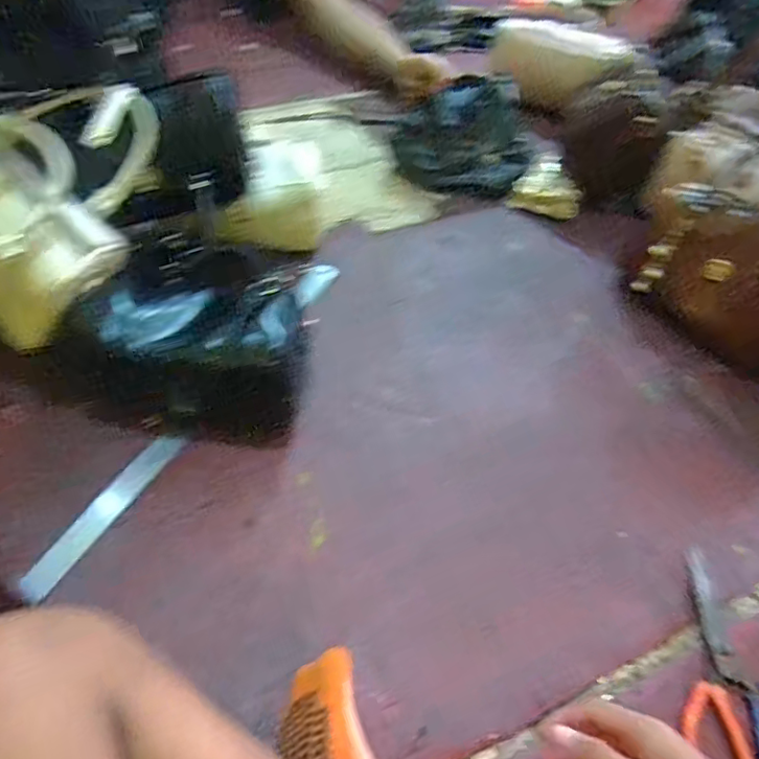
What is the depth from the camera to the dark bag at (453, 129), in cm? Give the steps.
Edges: (390, 138), (529, 138)
Real size across the view ≈ 21.5 cm
Size in pixels = 529 - 390 = 139 px
Focal length ≈ 600 px
Distance from the camera = focal length * real size / size in pixels = 600 * 21.5 / 139 = 92.8 cm
